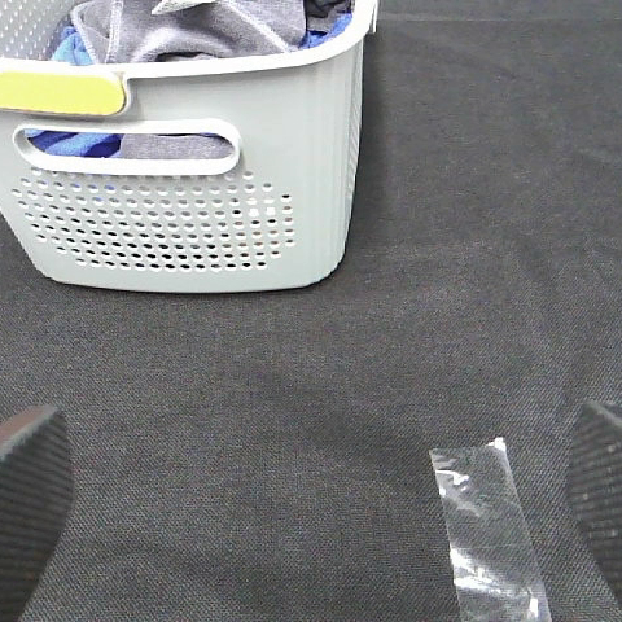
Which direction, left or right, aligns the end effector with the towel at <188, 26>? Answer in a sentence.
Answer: The lateral correction needed for the towel at <188, 26> is to the left.
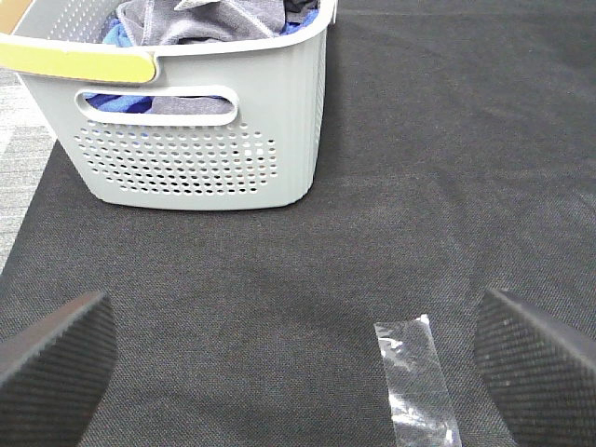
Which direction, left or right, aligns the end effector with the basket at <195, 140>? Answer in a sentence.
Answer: The lateral correction needed for the basket at <195, 140> is to the left.
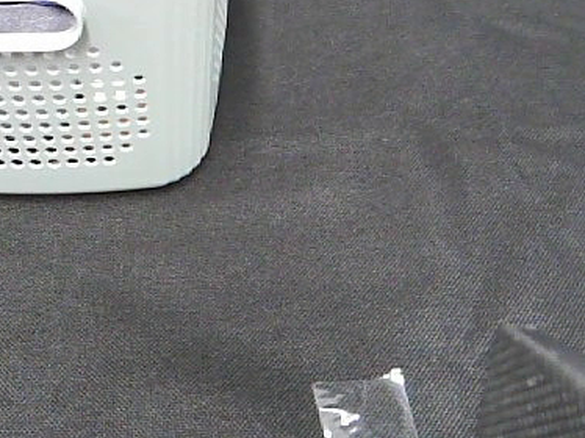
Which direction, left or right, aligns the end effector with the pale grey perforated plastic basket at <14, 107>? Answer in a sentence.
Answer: The lateral correction needed for the pale grey perforated plastic basket at <14, 107> is to the left.
